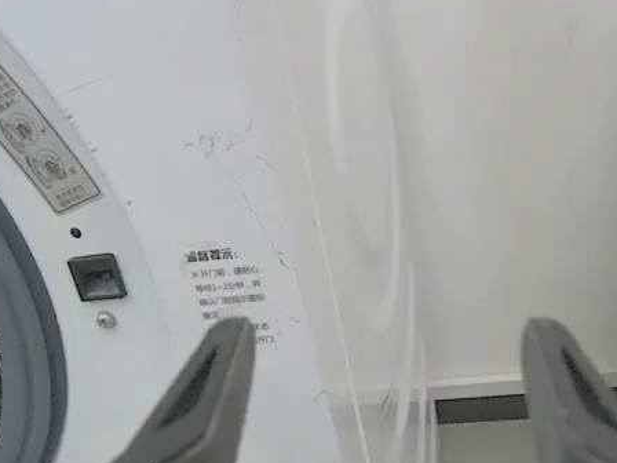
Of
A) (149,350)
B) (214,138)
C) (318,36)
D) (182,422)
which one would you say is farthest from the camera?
(318,36)

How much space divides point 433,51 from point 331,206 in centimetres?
42.7

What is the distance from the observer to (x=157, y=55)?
25.9 cm

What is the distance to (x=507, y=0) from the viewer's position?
69.7 cm

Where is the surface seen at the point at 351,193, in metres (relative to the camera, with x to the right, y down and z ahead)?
(0.028, -0.023, 0.437)

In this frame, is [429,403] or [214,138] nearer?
[214,138]

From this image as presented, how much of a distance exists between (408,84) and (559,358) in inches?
26.69

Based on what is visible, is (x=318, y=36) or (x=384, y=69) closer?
(x=318, y=36)

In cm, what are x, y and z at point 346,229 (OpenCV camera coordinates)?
(2.2, -0.1, 40.3)

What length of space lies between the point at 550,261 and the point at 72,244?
0.61 m

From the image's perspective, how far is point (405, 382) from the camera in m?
0.59

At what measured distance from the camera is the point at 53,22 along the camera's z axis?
262 mm

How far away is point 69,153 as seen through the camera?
302mm

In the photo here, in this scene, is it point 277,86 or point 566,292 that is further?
point 566,292

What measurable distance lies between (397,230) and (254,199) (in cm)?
39.4

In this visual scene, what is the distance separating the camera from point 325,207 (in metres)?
0.35

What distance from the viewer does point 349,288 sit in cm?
38.5

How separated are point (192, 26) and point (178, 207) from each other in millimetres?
69

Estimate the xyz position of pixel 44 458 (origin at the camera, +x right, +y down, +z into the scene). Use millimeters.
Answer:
(-145, 125, 375)

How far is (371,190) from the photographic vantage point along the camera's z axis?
511mm

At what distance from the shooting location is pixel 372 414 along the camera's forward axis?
1.304ft

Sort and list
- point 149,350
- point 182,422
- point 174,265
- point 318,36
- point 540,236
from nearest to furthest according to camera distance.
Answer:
point 182,422 → point 174,265 → point 149,350 → point 318,36 → point 540,236

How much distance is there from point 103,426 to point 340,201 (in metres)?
0.18
